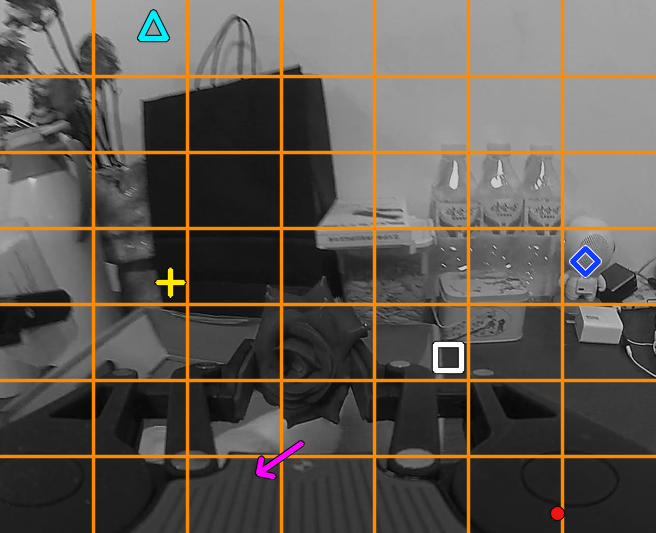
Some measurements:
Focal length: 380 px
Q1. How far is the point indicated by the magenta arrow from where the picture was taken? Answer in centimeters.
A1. 5.3

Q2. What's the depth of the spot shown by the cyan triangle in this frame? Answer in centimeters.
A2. 49.7

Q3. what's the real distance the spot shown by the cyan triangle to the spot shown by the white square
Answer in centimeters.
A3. 66.1

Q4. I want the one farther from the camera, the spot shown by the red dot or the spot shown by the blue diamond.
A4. spot shown by the blue diamond

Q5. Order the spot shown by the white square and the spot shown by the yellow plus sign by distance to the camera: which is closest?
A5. spot shown by the white square

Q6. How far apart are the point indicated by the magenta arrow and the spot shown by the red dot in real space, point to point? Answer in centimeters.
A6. 4.6

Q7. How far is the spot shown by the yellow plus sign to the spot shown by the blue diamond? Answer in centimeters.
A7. 57.9

